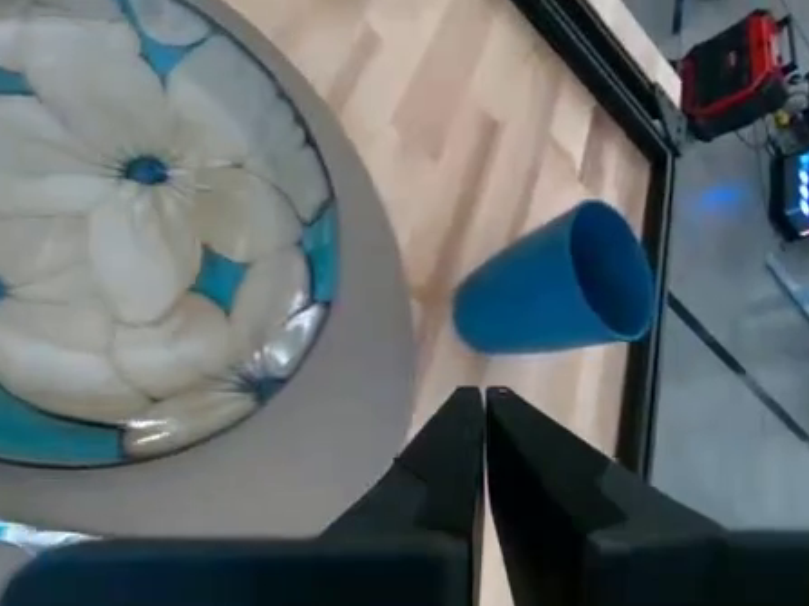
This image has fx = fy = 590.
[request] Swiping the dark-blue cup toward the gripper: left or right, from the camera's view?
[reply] left
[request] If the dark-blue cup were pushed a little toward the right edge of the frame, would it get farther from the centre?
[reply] yes
